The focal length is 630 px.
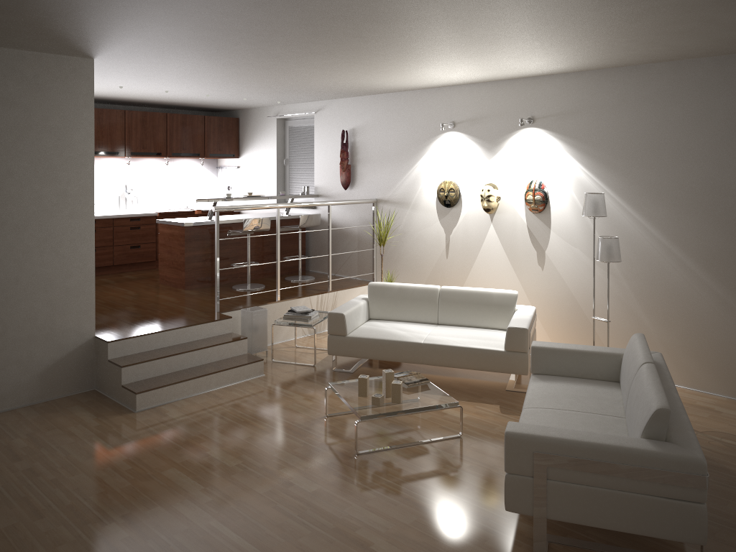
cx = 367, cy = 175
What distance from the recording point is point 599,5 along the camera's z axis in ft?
11.7

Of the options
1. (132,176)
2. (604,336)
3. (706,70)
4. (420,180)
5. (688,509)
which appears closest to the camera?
(688,509)

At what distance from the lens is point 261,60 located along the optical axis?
5.37m

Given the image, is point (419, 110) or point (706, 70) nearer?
point (706, 70)

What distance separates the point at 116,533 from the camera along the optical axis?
323 cm

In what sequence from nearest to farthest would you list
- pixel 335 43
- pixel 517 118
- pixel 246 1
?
pixel 246 1 → pixel 335 43 → pixel 517 118

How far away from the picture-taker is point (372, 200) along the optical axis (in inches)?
307

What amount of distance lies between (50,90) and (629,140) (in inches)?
196

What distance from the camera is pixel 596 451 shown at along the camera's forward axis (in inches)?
116

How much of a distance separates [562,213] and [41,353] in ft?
15.6

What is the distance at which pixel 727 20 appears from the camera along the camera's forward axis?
3939mm

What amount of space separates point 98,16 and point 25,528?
2.86 m

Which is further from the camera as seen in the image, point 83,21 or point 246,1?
point 83,21

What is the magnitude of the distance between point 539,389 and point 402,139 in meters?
3.89

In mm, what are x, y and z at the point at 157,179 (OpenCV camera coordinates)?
(-3208, 61, 9603)

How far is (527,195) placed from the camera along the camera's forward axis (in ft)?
20.8

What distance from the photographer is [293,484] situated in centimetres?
374

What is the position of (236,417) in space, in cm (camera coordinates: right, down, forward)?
(-99, 182, 474)

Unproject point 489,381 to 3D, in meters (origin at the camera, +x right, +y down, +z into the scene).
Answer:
(1.07, 1.82, 5.55)

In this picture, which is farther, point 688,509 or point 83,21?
point 83,21

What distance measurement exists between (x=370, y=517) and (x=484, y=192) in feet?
12.6

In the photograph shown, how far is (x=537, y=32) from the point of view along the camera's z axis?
4293mm

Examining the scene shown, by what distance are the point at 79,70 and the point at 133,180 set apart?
14.2ft
